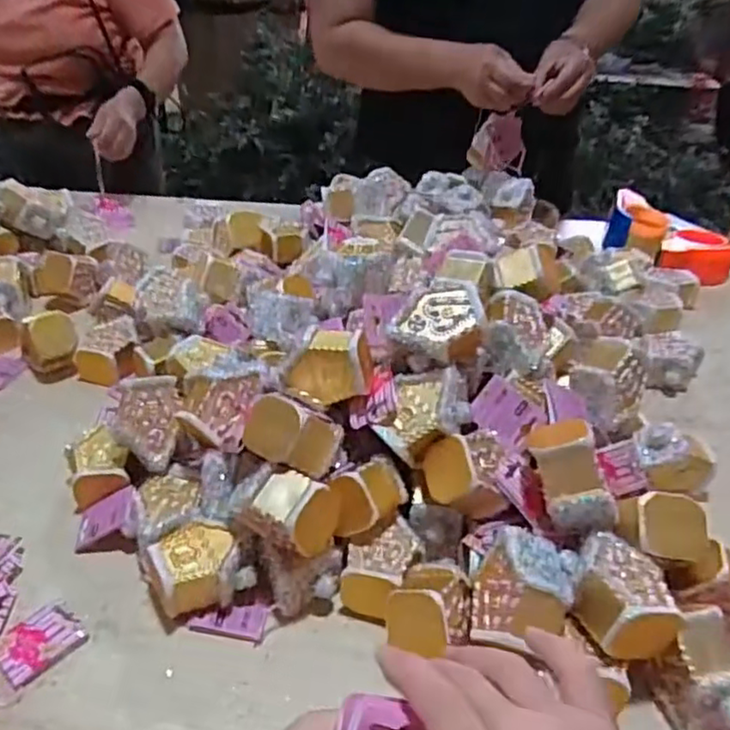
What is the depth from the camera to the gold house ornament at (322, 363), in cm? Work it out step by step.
Edge pixels: (284, 371), (372, 371)
Real size parallel to the image plane ≈ 7.5 cm
Size in the image = 372 - 284 = 88 px
Focal length ≈ 650 px
Depth = focal length × real size / size in the image = 650 × 7.5 / 88 = 55.4 cm
